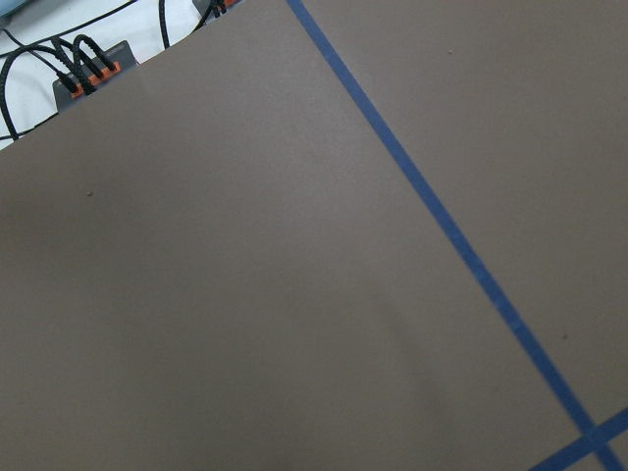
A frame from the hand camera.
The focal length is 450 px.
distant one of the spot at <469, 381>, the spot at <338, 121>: spot at <338, 121>
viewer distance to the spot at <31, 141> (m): 0.371
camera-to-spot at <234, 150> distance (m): 0.347
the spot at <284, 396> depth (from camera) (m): 0.300
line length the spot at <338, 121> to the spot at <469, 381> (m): 0.203
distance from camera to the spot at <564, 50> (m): 0.332
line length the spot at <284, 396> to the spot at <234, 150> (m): 0.183
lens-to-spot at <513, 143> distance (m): 0.321
